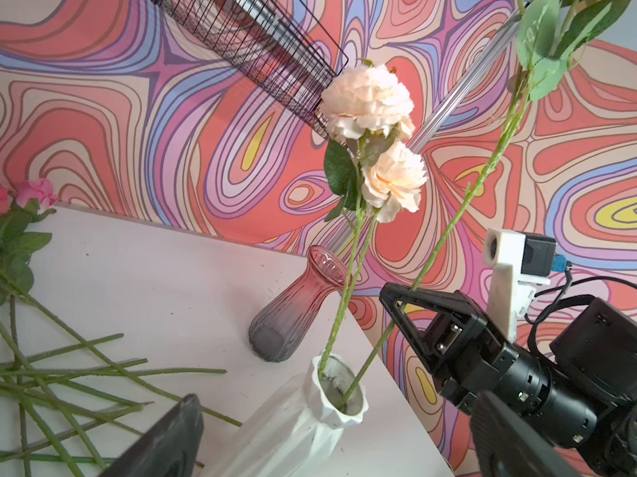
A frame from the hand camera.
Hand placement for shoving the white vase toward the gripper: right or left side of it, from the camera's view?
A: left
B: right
A

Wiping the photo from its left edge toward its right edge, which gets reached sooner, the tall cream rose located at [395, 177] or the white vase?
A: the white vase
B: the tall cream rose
A

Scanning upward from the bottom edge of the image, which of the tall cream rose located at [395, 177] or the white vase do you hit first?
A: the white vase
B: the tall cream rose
A

